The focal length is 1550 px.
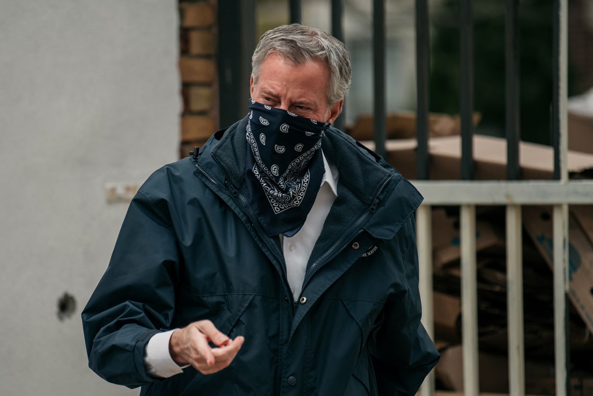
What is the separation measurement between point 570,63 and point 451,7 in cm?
243

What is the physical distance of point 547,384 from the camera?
279 inches

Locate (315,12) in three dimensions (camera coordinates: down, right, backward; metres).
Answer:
(-4.07, 0.41, -34.16)

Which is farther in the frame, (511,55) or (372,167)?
(511,55)

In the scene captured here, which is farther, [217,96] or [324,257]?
[217,96]

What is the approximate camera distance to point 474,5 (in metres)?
21.8

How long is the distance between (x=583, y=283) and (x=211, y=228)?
3.31 meters

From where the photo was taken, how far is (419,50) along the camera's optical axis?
21.7 feet

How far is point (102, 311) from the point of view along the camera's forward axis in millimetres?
3355

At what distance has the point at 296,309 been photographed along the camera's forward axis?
11.5 ft

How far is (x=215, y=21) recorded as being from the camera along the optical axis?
7012mm

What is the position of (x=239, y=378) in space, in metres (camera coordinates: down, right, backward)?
(0.39, -0.12, -3.38)

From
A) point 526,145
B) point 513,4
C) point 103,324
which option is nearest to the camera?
point 103,324

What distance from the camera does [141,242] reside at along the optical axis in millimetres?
3350

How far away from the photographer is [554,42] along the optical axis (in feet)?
20.3

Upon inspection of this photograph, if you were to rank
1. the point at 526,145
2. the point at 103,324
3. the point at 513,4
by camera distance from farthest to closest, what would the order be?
the point at 526,145 → the point at 513,4 → the point at 103,324

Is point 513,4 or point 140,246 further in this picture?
point 513,4

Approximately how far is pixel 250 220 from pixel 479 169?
346 centimetres

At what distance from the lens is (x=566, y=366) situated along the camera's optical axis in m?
6.34

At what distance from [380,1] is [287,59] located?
322 centimetres

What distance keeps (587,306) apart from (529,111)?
14.9 m

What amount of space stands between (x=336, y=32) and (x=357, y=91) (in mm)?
26907

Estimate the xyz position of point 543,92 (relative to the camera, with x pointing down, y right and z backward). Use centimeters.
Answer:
(-144, 335, -2109)
